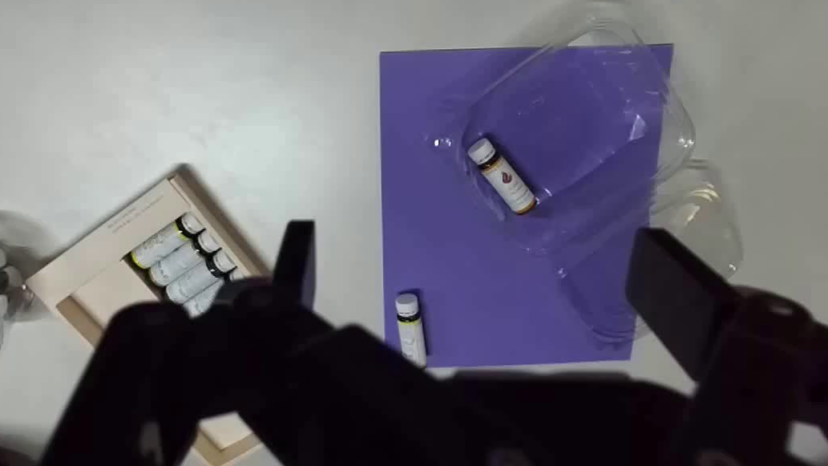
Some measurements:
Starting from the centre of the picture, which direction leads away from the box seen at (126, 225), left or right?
Right

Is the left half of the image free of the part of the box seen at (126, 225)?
No

